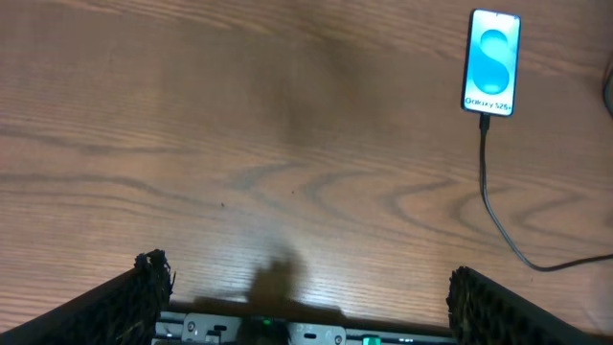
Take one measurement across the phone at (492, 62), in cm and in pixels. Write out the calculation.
Actual size ≈ 7.7 cm
Edges: (465, 60), (517, 64)
Size in the image = √((517 − 465)² + (64 − 60)²) = 52 px
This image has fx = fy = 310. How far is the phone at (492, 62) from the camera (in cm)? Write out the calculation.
Distance from the camera = focal length × actual size ÷ size in the image = 310 × 7.7 ÷ 52 = 45.9 cm
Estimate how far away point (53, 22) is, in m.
0.42
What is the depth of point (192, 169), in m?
0.42
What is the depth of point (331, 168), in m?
0.43
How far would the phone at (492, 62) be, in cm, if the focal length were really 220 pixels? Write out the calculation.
Distance from the camera = focal length × actual size ÷ size in the image = 220 × 7.7 ÷ 52 = 32.6 cm
